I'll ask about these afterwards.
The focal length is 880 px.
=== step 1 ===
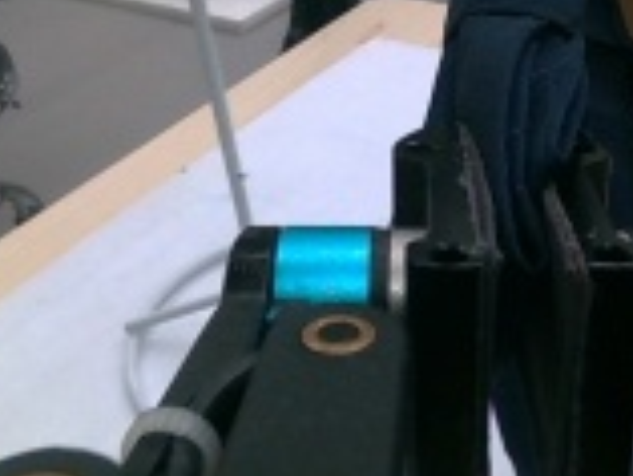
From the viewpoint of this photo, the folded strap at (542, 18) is eleven centimetres away.
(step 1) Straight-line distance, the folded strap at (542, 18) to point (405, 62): forty-nine centimetres.
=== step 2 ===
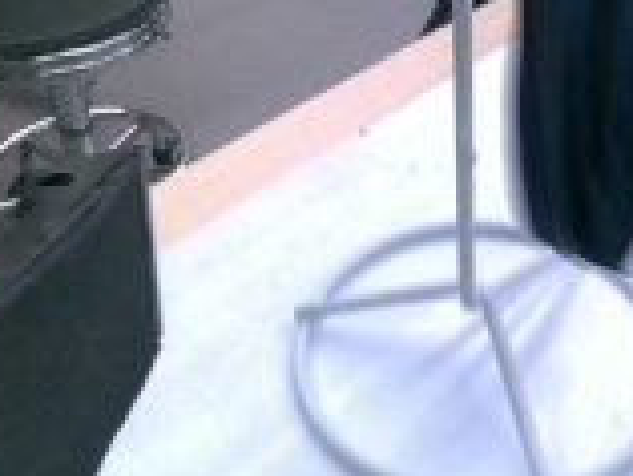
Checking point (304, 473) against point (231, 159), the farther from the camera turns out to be point (231, 159).
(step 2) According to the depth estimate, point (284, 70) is one hundred eighty-six centimetres from the camera.
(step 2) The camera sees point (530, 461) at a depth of twenty-eight centimetres.
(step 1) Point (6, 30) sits two hundred forty-one centimetres from the camera.
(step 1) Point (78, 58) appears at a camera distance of two hundred twenty-two centimetres.
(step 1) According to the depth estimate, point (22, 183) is one hundred seventy-seven centimetres from the camera.
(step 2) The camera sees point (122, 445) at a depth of thirty-one centimetres.
